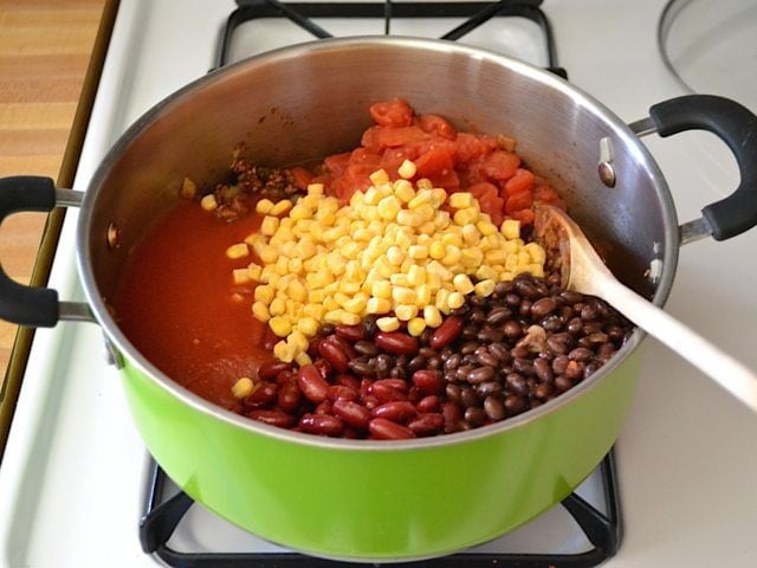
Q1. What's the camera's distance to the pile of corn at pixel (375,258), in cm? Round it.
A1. About 72 centimetres from the camera.

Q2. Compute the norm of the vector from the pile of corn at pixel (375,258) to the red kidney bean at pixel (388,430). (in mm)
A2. approx 118 millimetres

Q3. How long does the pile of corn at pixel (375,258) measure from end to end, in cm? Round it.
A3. That's around 15 centimetres.

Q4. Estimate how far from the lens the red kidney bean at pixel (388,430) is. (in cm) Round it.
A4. 63 centimetres, roughly.

